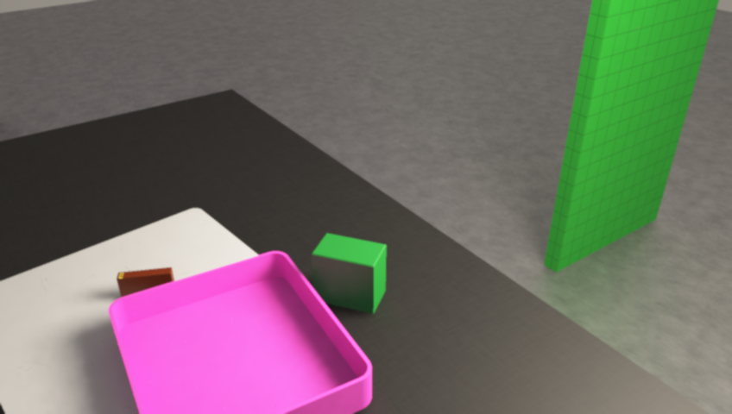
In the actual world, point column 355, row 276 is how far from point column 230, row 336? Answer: 144 mm
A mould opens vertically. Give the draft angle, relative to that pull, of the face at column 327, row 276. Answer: 0 degrees
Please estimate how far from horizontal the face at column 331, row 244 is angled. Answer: 0 degrees
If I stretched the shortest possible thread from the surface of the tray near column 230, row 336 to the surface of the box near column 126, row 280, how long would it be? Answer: 28 mm
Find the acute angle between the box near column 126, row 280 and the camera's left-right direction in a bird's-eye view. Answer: 10 degrees
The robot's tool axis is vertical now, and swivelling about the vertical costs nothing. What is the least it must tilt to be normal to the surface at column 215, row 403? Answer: 0 degrees
